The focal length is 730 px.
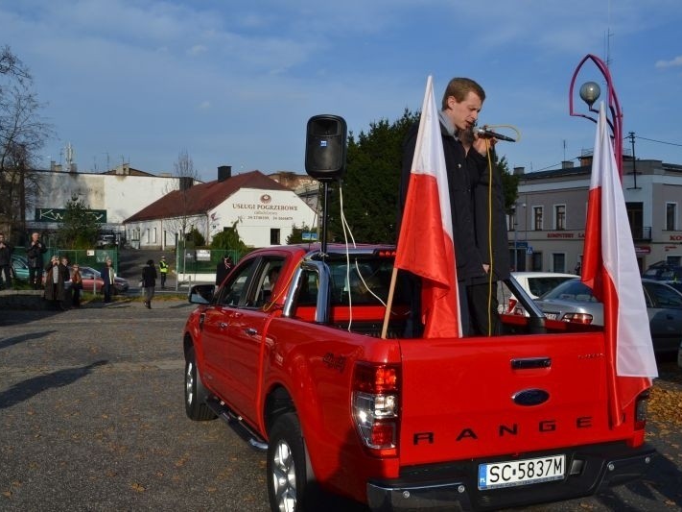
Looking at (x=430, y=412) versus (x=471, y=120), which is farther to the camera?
(x=471, y=120)

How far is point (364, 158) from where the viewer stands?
3618 cm

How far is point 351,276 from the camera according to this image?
5570 millimetres

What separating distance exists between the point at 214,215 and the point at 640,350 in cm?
6098

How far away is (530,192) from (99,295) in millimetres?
41197

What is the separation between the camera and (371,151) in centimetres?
3727

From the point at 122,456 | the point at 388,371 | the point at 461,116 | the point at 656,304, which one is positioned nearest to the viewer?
the point at 388,371

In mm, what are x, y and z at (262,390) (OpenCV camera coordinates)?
(-519, 887, 4844)

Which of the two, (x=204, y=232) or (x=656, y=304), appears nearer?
(x=656, y=304)

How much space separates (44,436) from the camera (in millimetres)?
6809

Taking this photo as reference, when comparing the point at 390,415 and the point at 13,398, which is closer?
the point at 390,415

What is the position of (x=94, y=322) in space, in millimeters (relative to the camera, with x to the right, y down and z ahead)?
(-6156, 1652, 18350)

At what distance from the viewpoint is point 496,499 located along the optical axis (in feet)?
11.7

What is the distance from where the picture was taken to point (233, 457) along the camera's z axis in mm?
6164

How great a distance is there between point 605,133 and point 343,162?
1.90 metres

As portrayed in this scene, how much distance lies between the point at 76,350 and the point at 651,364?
11.0 m

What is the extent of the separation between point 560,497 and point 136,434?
444 centimetres

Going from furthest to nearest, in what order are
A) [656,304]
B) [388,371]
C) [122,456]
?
1. [656,304]
2. [122,456]
3. [388,371]

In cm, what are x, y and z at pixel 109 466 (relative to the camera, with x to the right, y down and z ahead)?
(-185, 168, 589)

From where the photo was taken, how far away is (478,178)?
4704 millimetres

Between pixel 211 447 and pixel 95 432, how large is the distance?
128cm

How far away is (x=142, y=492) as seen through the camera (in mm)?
5266

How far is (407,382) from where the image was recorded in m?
3.42
